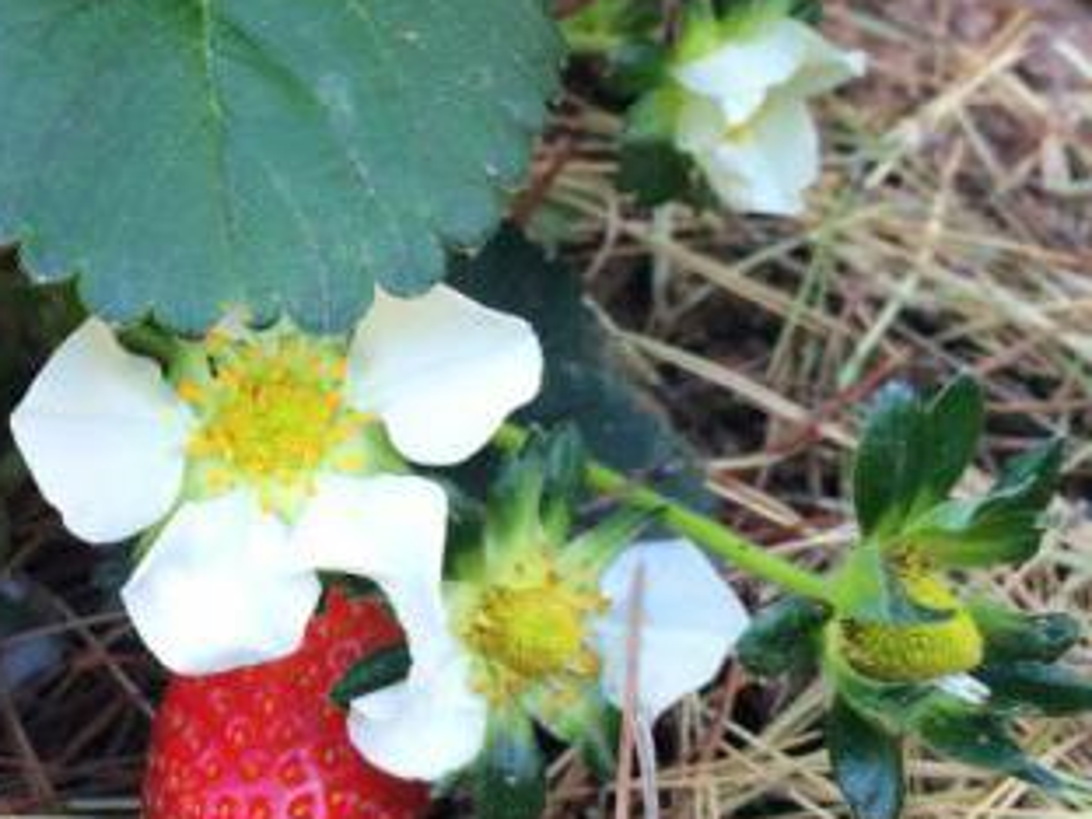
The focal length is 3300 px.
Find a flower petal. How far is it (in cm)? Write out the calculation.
Position in the image: (103, 435)
Edges: (78, 330), (127, 537)
Size in the image = √((127 - 78)² + (537 - 330)²) = 213 px
True size ≈ 1.9 cm
Distance = focal length · true size / size in the image = 3300 · 1.9 / 213 = 29.4 cm
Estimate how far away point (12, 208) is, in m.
0.279
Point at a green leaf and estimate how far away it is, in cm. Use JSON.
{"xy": [232, 96], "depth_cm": 28.4}
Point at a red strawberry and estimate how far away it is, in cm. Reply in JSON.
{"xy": [271, 806], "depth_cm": 30.3}
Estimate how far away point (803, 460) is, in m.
0.371
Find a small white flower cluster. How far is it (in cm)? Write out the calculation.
Position in the image: (337, 505)
Edges: (29, 393), (722, 652)
Size in the image = √((722 - 29)² + (652 - 393)²) = 740 px
True size ≈ 6.7 cm
Distance = focal length · true size / size in the image = 3300 · 6.7 / 740 = 29.9 cm
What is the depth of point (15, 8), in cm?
28.6
